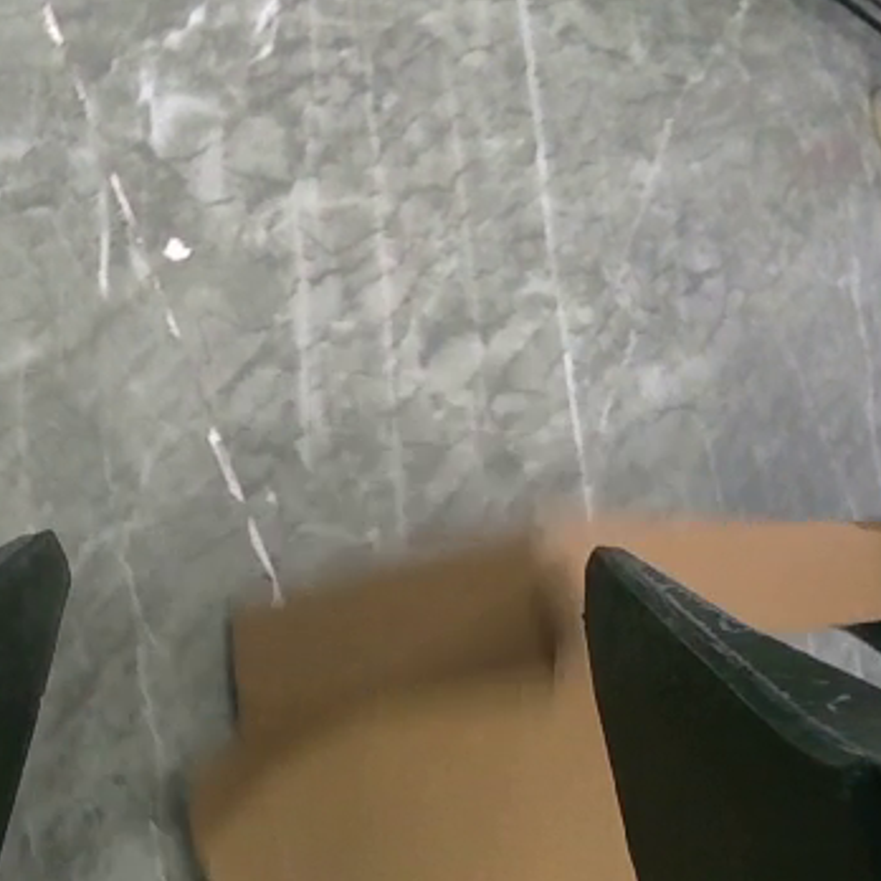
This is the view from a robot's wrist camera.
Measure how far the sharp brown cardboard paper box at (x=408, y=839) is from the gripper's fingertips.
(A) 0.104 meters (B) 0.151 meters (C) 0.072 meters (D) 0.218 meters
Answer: A
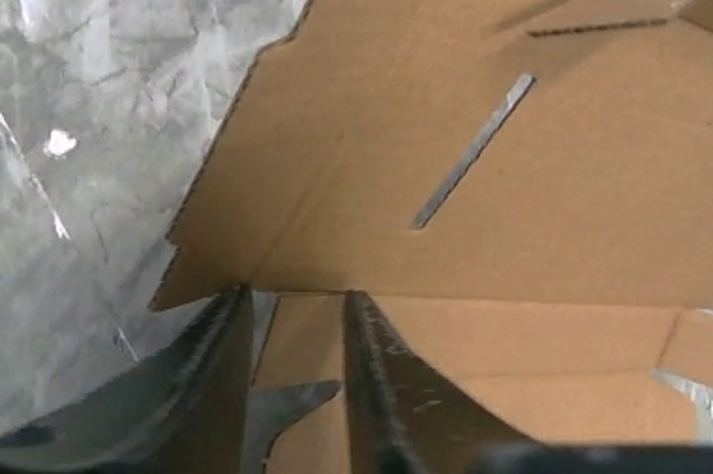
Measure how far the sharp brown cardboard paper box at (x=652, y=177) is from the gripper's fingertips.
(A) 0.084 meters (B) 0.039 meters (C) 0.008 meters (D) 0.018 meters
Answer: A
